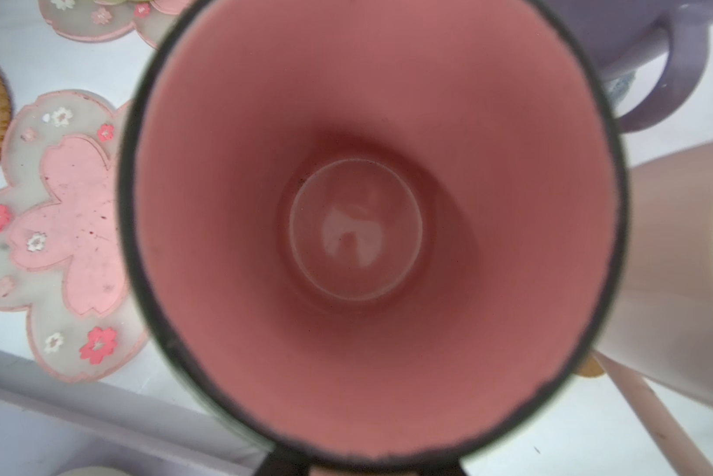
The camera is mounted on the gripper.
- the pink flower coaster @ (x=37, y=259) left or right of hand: Left.
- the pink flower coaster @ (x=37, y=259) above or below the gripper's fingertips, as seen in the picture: Above.
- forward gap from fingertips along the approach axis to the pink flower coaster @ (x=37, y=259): 74 mm.
